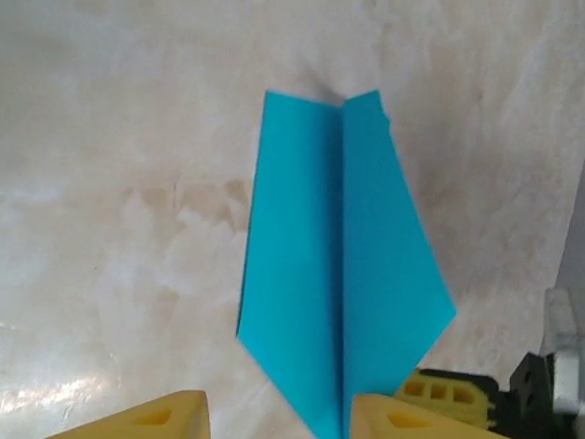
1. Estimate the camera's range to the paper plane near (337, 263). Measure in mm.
Looks like 265 mm.
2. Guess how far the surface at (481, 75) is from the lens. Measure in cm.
Its depth is about 36.0 cm.
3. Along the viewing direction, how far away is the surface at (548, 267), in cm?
Maybe 62.9 cm.
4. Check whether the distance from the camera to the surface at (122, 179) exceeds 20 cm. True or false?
False.
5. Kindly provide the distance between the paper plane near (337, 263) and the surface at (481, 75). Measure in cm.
They're about 18.5 cm apart.
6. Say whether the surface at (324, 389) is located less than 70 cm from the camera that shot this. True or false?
True.
